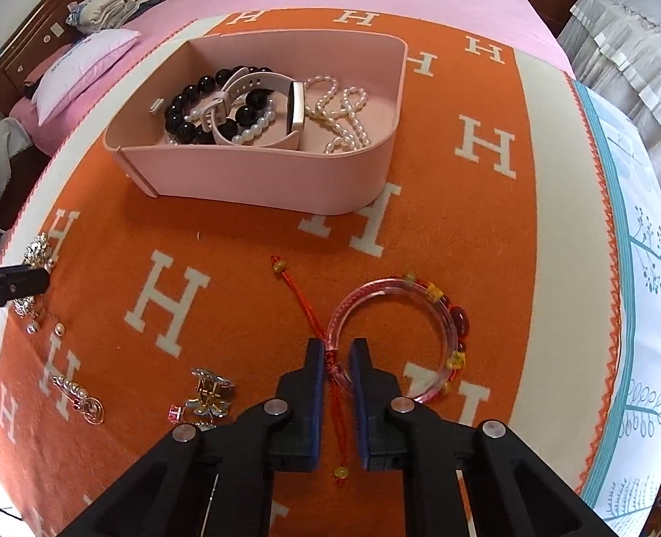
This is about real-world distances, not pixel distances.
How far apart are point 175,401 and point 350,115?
194 millimetres

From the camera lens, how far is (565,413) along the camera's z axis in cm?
10.8

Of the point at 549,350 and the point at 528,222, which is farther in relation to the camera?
the point at 528,222

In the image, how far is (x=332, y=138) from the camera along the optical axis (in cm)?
17.2

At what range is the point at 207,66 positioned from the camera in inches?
7.65

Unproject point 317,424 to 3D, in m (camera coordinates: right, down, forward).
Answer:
(-0.004, 0.043, 0.075)

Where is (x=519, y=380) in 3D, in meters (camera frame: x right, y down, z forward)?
(0.093, 0.055, 0.118)

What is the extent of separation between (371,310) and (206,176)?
0.347 feet

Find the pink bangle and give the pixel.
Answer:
[395,336]

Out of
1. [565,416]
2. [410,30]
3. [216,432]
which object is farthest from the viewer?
[410,30]

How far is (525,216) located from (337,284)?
121mm

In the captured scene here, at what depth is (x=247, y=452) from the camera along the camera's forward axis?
0.060 meters

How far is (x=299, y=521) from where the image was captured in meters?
0.101

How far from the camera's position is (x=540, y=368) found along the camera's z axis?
11.9 centimetres

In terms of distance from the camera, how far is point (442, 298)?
0.435ft

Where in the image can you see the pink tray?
(273, 172)

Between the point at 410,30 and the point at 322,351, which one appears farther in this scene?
the point at 410,30

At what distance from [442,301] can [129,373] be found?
0.550ft

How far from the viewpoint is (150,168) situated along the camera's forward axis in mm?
137
